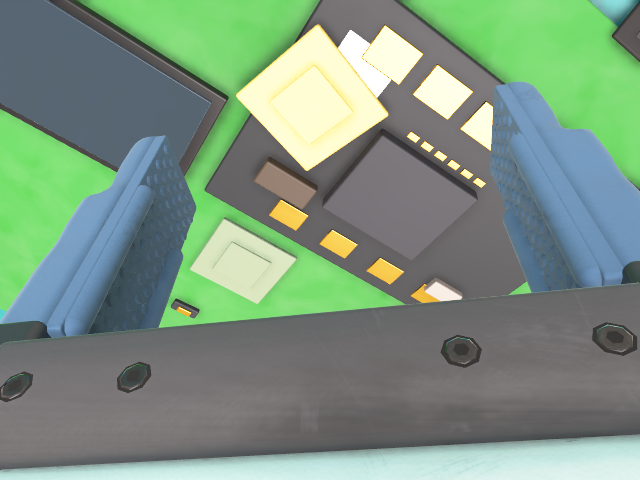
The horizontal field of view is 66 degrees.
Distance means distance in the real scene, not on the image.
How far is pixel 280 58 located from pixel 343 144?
0.081 m

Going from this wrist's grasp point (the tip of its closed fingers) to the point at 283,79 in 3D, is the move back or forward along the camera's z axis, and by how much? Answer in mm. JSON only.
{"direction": "forward", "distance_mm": 212}

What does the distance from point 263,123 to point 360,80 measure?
83mm

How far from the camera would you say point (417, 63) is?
0.353 meters

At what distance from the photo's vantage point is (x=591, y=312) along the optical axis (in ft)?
0.203

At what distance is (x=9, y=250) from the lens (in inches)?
20.55

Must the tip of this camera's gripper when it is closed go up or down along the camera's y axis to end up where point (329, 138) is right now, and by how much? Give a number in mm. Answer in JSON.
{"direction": "up", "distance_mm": 53}

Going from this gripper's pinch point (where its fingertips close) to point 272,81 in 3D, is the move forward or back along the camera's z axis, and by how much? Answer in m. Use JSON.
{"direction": "forward", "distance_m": 0.214}

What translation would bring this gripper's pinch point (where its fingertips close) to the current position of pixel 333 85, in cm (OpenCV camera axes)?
(0.7, -8.6, 21.1)

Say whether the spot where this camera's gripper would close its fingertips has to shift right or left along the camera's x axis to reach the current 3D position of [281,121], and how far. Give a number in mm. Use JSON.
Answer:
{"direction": "left", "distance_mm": 33}

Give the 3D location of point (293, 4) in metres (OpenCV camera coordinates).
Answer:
(-0.018, -0.164, 0.344)

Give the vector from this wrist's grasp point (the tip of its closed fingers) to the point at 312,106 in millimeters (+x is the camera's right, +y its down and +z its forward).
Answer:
(-9, -74, 221)

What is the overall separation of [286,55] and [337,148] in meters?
0.082

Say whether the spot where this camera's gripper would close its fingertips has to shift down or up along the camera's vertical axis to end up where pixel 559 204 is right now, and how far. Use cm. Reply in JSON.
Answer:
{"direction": "down", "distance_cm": 2.0}

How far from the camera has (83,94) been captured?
0.390m

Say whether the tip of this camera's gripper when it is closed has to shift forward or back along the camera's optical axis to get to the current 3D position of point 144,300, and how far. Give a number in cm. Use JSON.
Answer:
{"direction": "back", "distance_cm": 2.7}

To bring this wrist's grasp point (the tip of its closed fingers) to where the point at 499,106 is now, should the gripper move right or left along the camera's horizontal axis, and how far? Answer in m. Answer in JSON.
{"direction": "right", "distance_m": 0.044}

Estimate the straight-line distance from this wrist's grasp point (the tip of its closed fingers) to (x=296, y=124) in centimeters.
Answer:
24.1

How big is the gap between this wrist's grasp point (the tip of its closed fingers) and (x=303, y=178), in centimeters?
26.9

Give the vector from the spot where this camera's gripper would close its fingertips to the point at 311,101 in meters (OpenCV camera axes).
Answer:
(-0.010, -0.077, 0.218)
